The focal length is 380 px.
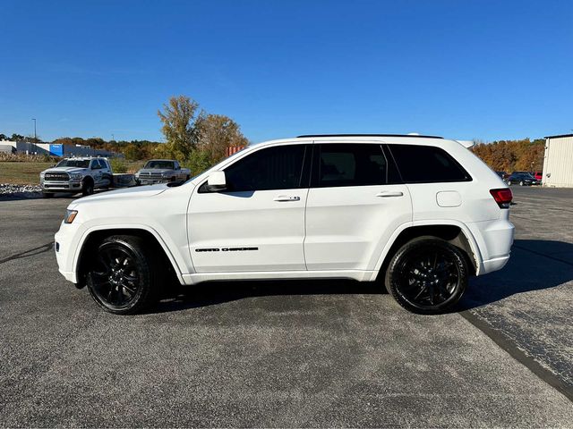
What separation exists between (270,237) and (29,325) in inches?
102

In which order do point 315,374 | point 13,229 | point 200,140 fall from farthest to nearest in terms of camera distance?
point 200,140
point 13,229
point 315,374

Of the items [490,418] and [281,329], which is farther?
[281,329]

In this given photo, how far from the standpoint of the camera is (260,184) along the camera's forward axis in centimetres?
399

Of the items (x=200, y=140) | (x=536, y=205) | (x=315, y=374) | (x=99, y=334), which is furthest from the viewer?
(x=200, y=140)

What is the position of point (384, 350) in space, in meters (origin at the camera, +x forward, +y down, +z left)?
(3.34, 1.21, -0.87)

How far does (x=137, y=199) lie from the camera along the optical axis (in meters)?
3.96

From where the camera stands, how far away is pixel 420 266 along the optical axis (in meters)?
4.10

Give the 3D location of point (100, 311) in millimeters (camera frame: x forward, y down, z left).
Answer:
(4199, 1081, 2067)

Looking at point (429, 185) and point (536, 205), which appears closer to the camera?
point (429, 185)

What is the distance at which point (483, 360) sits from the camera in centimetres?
318

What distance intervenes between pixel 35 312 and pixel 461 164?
4943 millimetres

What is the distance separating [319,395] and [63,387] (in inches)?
74.5

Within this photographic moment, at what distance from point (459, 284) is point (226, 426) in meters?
2.84

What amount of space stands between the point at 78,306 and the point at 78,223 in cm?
105

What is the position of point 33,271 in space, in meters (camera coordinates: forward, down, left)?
(5.71, 0.86, 3.82)

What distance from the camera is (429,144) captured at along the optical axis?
418 cm

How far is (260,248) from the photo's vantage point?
394 centimetres

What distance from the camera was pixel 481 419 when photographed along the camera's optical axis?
2449 millimetres

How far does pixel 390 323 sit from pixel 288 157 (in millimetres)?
2052

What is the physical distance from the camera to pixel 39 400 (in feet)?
8.64

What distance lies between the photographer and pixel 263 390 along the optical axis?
2.77 metres

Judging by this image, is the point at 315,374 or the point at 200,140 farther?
the point at 200,140
